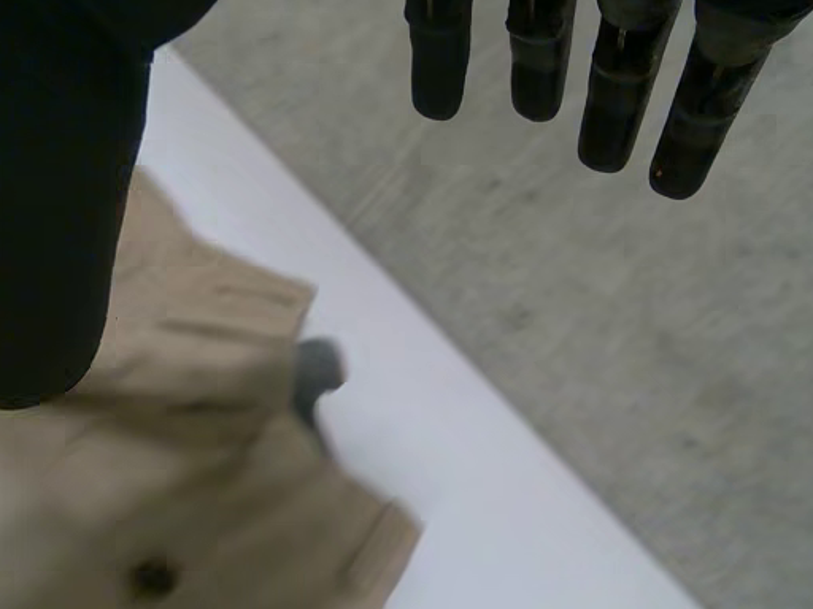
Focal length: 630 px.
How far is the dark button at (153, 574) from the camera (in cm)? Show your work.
Real size: about 1.6 cm
Opposite edges: (153, 559), (153, 598)
Size in the image = 598 - 559 = 39 px
Depth = focal length * real size / size in the image = 630 * 1.6 / 39 = 25.8 cm
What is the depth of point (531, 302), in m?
0.631
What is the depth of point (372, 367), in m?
0.510
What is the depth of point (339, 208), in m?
0.702
